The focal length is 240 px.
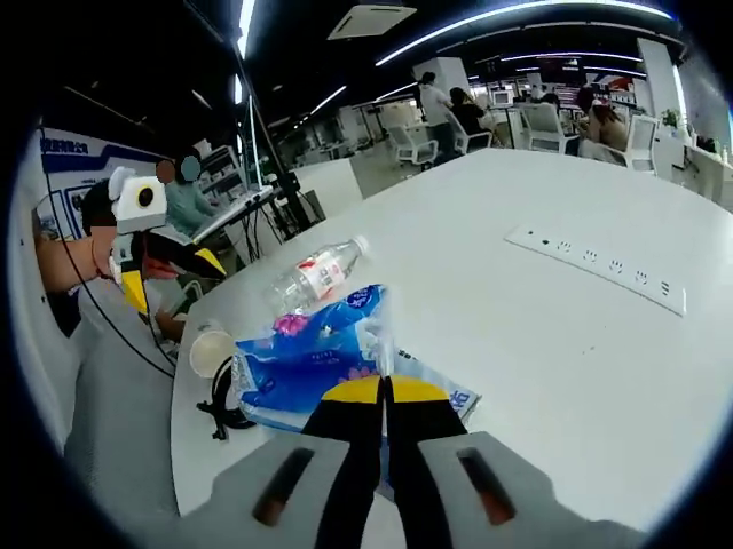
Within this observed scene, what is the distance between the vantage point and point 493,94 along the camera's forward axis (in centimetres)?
245.8

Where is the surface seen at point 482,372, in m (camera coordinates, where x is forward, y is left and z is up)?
(0.179, -0.089, -0.089)

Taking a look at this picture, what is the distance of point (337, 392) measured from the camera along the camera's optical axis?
8.9cm

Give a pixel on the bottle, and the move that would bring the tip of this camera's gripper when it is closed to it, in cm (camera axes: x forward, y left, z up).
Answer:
[316, 276], offset (19.0, 9.4, 4.4)

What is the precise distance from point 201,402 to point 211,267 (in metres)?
0.198

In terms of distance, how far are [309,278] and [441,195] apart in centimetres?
37.8

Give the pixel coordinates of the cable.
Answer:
[225,407]

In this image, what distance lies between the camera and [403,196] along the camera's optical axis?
60.8 cm

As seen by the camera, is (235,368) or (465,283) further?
(465,283)

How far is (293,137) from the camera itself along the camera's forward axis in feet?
15.355

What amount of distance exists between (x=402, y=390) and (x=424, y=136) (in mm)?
3504

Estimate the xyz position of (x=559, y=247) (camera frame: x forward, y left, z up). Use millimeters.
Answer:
(262, -247, 27)

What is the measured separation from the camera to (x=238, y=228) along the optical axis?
5.482 feet

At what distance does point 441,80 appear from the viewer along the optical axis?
3.982m

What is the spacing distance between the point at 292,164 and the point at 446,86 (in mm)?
3852

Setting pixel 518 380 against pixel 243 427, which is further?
pixel 243 427

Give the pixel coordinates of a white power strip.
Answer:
(597, 268)

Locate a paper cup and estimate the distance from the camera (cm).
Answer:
(211, 348), 24.7 cm

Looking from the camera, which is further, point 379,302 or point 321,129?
point 321,129

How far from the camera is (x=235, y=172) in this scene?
13.566 ft

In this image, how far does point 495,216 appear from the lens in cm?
38.1

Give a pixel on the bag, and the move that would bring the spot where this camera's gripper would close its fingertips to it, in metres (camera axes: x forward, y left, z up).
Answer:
(305,359), offset (0.009, 0.056, -0.001)
